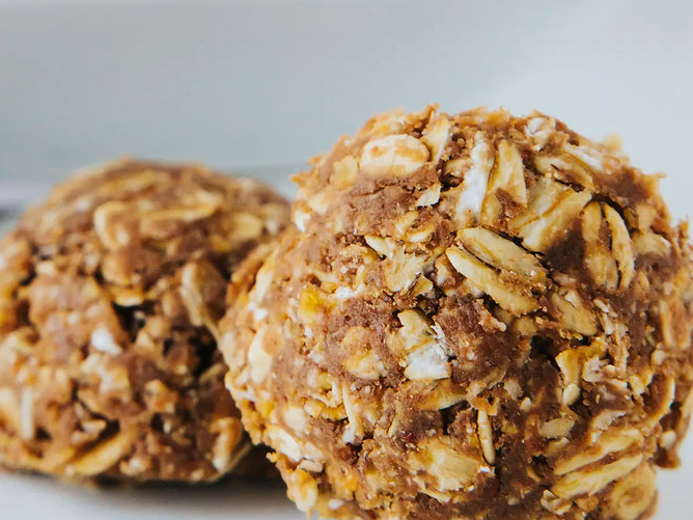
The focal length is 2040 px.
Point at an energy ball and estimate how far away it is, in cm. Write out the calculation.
Position in the image: (472, 341)
Edges: (298, 180), (654, 505)
Span in the image = sqrt((654 - 298)^2 + (505 - 180)^2) = 482 px
Actual span: about 3.9 cm
Depth = focal length * actual span / span in the image = 2040 * 3.9 / 482 = 16.5 cm
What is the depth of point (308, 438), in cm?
16.8
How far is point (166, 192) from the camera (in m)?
0.195
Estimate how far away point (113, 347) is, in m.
0.184
